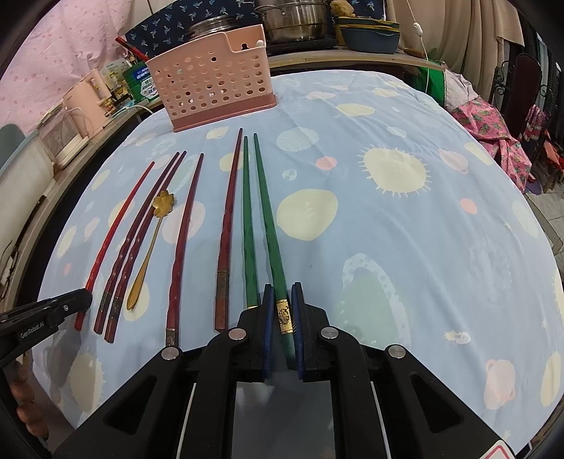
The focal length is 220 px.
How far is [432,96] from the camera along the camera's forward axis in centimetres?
57.5

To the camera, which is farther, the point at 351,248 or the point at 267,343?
the point at 351,248

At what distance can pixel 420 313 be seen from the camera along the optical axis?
0.338ft

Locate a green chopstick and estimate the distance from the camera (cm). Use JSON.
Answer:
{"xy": [266, 211], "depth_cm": 16.5}

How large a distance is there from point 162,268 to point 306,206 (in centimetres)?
12.3

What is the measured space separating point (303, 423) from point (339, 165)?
19.1 cm

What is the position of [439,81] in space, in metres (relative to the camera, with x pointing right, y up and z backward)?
(0.615, 0.615, -0.521)

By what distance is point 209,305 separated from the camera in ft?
0.424

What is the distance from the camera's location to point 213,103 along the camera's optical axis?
285 millimetres

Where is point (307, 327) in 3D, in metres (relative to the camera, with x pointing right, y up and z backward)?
(0.009, -0.035, -0.079)

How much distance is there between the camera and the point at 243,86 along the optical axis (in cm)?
27.0

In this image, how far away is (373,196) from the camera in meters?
0.156

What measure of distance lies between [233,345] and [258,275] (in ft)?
0.234

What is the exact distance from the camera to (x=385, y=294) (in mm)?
114

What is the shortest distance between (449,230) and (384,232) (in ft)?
0.181

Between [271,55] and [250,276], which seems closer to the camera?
[250,276]

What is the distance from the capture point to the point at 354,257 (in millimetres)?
131

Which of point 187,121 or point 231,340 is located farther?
point 187,121
